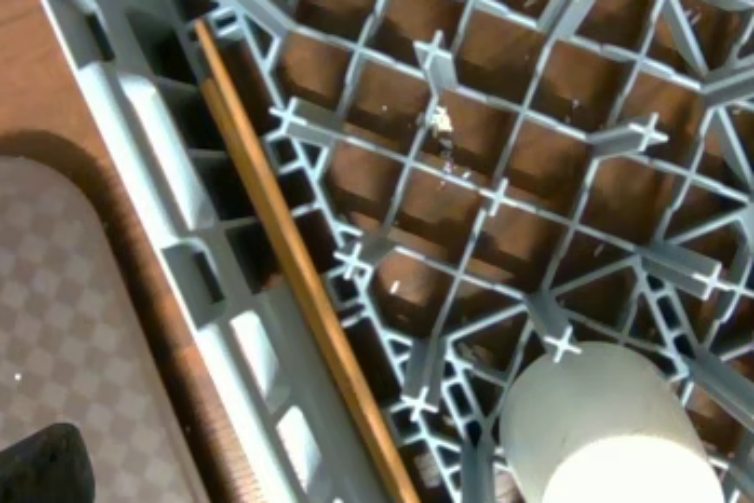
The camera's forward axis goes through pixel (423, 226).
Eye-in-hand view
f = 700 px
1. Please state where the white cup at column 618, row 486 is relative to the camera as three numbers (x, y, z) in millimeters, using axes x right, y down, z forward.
(61, 82, 220)
